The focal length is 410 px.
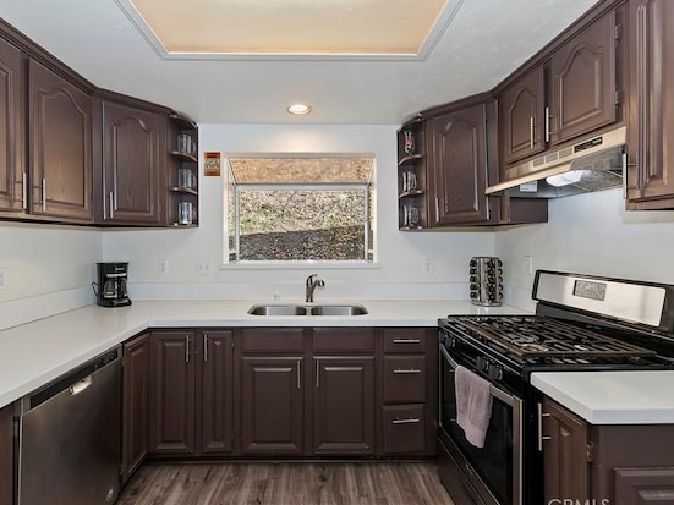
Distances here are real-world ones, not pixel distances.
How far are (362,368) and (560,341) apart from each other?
1.04 meters

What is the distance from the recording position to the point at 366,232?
10.5 ft

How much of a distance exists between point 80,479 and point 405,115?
265cm

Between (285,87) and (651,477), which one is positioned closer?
(651,477)

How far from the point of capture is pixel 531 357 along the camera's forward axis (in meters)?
1.49

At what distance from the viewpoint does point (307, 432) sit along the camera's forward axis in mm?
2347

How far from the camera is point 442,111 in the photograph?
2.59 metres

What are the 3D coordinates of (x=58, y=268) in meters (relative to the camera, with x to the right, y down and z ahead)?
(-1.68, 0.10, 2.41)

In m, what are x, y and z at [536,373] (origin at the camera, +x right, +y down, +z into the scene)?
(0.65, 0.40, 1.38)

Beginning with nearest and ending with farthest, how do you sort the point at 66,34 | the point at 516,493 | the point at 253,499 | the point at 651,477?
the point at 651,477 < the point at 516,493 < the point at 66,34 < the point at 253,499

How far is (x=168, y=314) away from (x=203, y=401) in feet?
1.78

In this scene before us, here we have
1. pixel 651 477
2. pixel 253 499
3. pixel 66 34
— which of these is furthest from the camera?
pixel 253 499

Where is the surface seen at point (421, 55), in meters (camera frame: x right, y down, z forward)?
(0.39, -0.91, 1.92)

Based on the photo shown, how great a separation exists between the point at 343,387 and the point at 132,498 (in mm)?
1225

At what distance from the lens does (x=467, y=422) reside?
1.74 metres

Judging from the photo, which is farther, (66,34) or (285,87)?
(285,87)

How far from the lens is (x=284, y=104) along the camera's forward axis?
2542 mm

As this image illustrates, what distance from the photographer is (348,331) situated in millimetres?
2352

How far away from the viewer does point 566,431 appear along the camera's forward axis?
4.05 feet

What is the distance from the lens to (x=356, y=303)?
115 inches

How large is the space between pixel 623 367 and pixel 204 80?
7.28ft

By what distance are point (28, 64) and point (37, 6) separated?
1.11ft

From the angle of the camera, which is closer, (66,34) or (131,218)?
(66,34)
